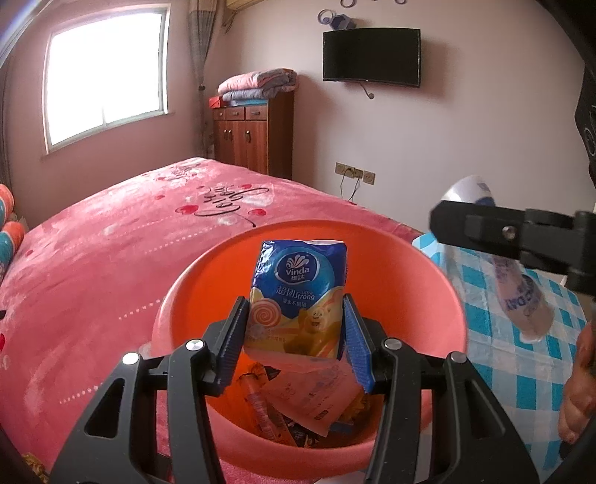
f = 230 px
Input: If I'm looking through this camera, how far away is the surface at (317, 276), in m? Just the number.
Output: 0.122
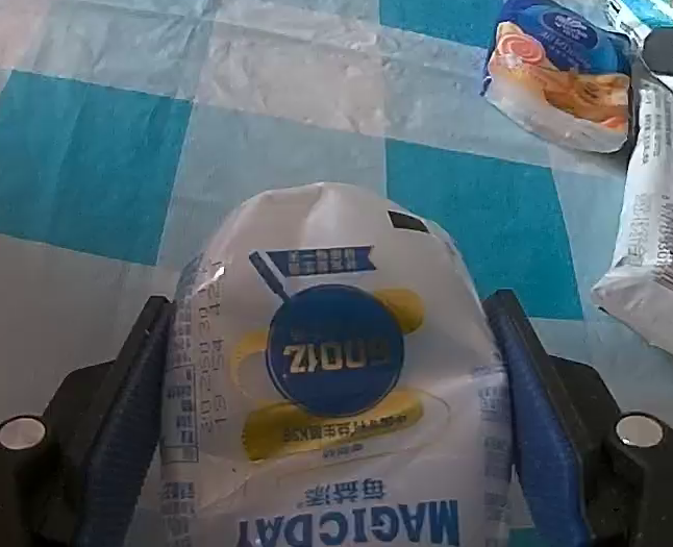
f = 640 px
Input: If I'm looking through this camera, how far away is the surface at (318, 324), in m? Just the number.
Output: 0.103
